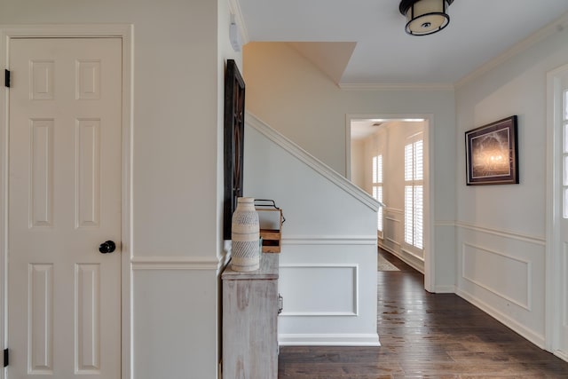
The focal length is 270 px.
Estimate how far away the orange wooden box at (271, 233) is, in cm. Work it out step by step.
Edges: (269, 208), (274, 253)
Physical span ~ 34.3 cm
Span in pixels = sqrt((274 - 269)**2 + (253 - 208)**2) = 45 px
Depth = focal length * physical span / span in pixels = 270 * 34.3 / 45 = 205.8 cm
